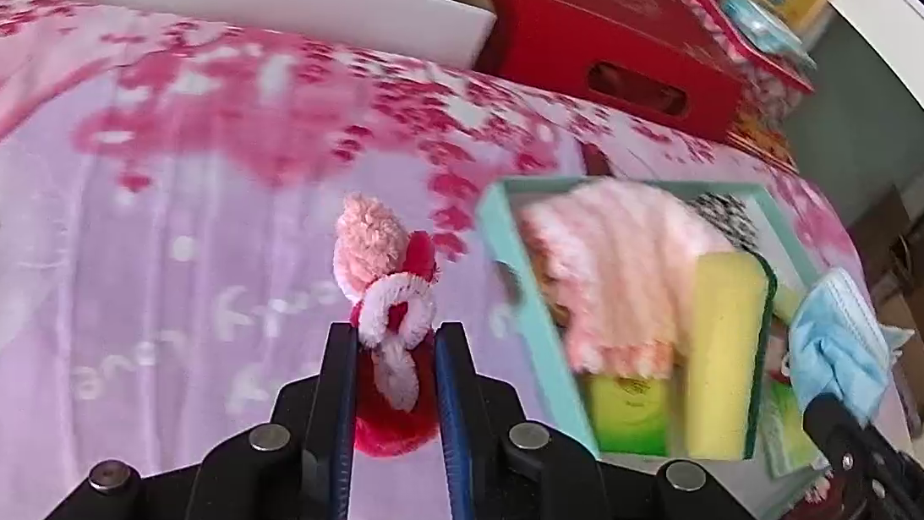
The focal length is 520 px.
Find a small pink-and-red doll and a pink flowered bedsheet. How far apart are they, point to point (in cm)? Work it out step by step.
Small pink-and-red doll: at (380, 264), depth ≈ 12.0 cm
Pink flowered bedsheet: at (19, 240), depth ≈ 19.8 cm
Gap across the image ≈ 17.1 cm
Depth gap = 19.8 - 12.0 = 7.8 cm
Distance = √(gap across the image² + depth gap²) = √(17.1² + 7.8²) = 18.8 cm
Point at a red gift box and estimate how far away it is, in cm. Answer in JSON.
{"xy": [582, 23], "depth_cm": 44.5}
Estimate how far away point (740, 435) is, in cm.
17.1
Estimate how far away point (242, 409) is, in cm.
19.0
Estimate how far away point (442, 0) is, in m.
0.372
